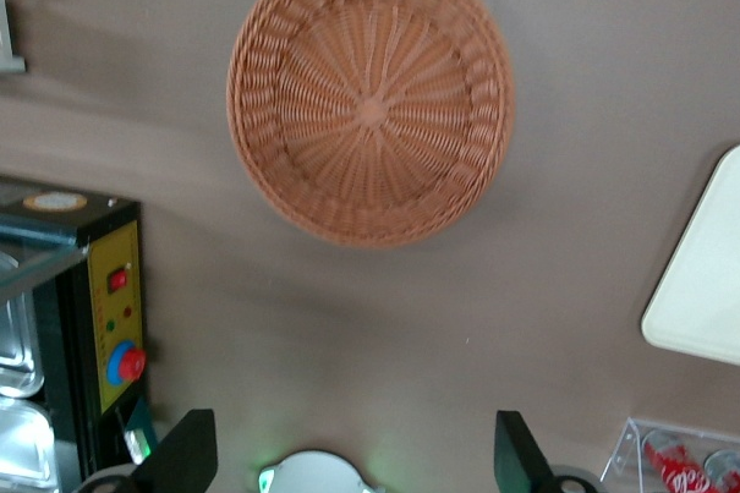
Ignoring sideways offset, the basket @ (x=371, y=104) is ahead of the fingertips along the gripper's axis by 0.39 m.
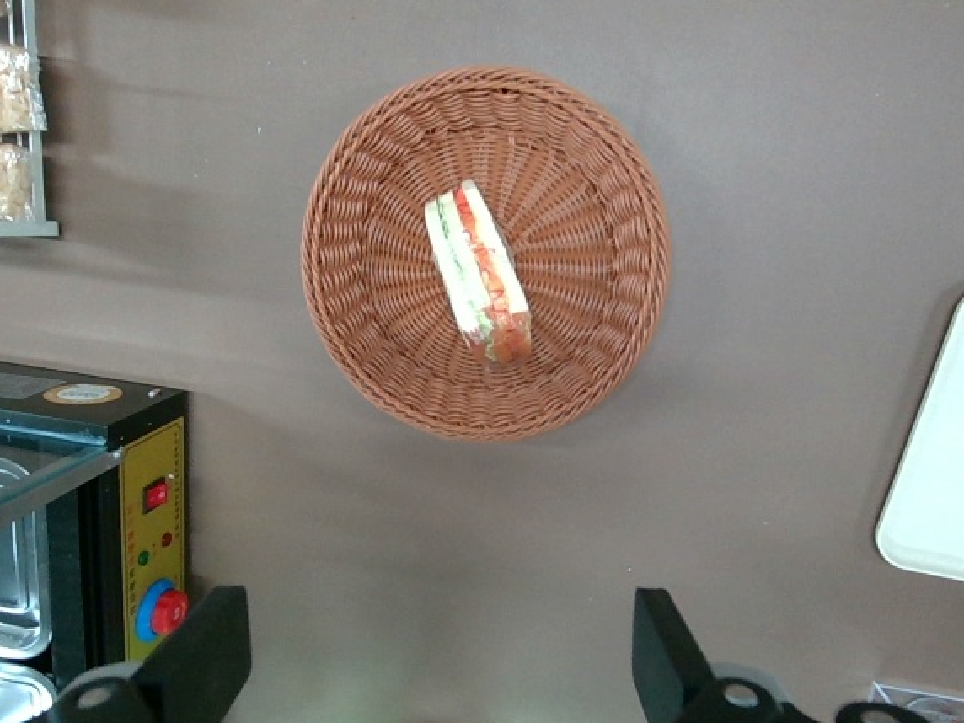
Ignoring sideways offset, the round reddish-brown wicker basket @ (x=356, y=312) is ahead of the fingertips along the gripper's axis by 0.41 m.
